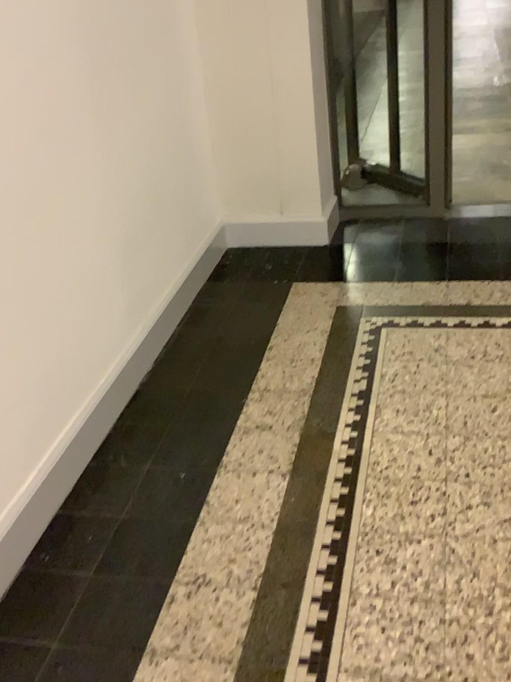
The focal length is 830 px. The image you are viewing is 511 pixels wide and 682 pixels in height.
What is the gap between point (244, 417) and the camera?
2499 mm

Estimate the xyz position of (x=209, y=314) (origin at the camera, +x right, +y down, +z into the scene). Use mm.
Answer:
(-174, -98, 3129)

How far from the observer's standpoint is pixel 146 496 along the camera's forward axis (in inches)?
87.4

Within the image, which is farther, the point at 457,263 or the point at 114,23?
the point at 457,263

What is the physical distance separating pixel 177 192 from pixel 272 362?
0.85m

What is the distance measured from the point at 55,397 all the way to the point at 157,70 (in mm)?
1336

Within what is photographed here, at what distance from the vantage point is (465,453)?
2.25 meters

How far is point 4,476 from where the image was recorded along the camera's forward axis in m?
2.00

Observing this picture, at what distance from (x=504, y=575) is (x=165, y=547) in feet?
2.55

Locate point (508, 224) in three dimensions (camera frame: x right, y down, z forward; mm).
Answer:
(1114, -513, 3633)

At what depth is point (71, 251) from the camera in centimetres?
231

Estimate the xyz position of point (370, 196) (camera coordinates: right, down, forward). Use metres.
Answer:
(0.53, -0.66, 3.81)

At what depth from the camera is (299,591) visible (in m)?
1.87

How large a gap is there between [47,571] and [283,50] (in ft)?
7.22

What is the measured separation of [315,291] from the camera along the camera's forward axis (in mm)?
3226

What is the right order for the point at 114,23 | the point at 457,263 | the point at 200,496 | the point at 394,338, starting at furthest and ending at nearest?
1. the point at 457,263
2. the point at 394,338
3. the point at 114,23
4. the point at 200,496

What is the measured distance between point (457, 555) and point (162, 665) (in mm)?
690

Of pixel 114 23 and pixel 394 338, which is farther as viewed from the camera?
pixel 394 338

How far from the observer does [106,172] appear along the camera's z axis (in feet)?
8.30

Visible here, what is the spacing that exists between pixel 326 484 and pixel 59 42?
1.37 meters

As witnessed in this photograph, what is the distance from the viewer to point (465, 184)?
418 cm

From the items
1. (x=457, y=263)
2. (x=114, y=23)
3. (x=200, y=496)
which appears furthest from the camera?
(x=457, y=263)
